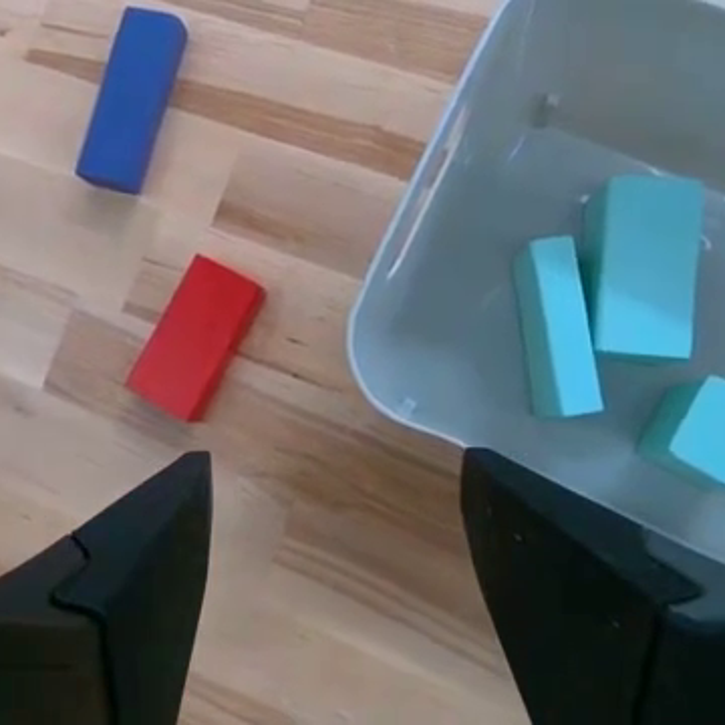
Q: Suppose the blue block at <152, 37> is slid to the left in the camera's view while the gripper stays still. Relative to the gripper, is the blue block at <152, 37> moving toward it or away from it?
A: away from it
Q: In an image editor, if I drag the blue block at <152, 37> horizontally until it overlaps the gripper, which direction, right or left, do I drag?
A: right
